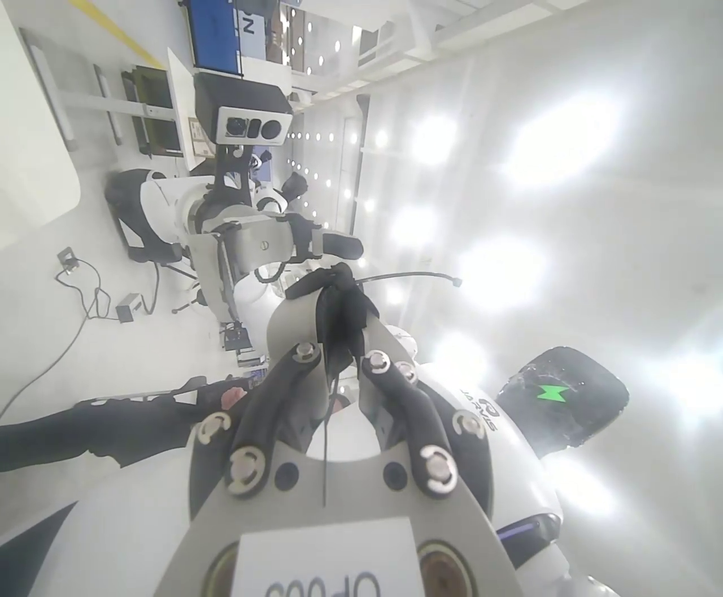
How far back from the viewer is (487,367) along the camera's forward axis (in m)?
3.970

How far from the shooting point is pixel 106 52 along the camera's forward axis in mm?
1793

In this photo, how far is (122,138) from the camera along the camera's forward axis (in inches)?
77.30

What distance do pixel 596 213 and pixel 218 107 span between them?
4046mm

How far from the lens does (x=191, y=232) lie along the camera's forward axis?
0.865 ft

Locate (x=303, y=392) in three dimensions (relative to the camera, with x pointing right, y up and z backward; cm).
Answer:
(-1.5, -3.3, -8.7)

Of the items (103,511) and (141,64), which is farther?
(141,64)

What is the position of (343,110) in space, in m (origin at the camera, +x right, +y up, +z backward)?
(-0.112, 4.502, -6.095)

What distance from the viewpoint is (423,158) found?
180.88 inches

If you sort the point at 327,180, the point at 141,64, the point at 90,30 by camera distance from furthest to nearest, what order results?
the point at 327,180, the point at 141,64, the point at 90,30

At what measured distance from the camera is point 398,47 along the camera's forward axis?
4.301 meters

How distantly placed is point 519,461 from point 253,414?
0.420m

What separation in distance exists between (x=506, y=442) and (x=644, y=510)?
3.999 meters

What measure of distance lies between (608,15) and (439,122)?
6.654 ft

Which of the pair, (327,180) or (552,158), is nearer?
(552,158)

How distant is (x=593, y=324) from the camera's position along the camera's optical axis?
291.8 centimetres

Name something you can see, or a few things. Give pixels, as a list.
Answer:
- black zip tie (410, 275)

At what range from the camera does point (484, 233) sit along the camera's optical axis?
12.690 ft
